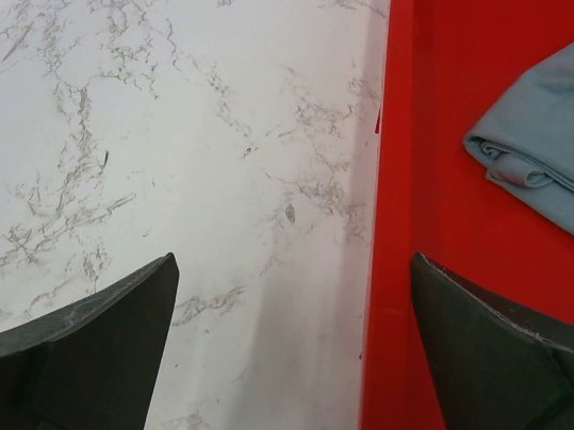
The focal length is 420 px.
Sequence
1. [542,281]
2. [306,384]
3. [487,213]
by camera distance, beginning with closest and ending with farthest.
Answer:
[306,384] → [542,281] → [487,213]

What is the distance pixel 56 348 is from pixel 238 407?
0.437 feet

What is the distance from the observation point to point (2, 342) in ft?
0.258

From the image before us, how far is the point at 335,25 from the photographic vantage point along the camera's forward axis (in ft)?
1.144

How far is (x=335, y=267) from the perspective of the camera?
230mm

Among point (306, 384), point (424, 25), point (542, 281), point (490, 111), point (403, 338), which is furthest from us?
point (424, 25)

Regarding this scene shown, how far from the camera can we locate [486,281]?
0.221m

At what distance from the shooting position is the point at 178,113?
0.959ft

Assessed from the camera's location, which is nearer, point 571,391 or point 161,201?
point 571,391

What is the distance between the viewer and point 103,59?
32.3 centimetres

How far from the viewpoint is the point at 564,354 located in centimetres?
6.4

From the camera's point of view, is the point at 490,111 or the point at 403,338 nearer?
the point at 403,338

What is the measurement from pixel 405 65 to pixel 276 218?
0.109m

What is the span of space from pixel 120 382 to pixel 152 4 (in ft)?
1.156

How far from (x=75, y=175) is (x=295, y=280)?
6.12 inches

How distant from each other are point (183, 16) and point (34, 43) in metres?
0.120

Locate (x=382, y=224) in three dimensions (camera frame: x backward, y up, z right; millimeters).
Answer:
(-156, -3, 36)

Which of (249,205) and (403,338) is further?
(249,205)

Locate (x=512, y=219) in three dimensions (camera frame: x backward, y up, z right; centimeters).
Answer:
(-24.1, -0.3, 13.3)

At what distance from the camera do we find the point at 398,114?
18.6cm

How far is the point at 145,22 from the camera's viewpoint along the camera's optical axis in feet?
1.146

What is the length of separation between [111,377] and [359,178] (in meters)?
0.196

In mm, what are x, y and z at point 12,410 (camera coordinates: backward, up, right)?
(-66, -31, -43)
